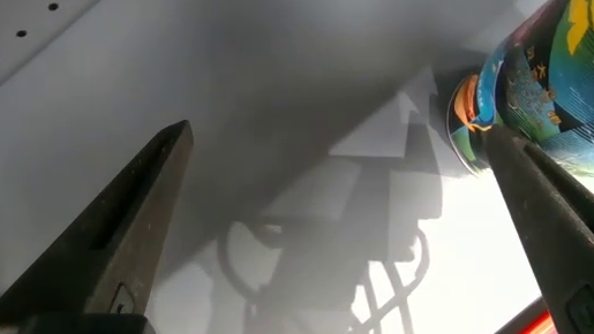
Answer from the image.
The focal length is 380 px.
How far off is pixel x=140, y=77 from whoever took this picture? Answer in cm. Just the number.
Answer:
21
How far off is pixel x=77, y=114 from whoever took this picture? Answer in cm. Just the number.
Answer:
21
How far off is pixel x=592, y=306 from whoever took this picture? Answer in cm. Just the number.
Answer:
8
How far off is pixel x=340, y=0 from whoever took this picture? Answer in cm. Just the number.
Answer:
20
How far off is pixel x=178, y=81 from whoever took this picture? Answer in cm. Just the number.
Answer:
21
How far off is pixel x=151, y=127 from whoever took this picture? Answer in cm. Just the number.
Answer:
21
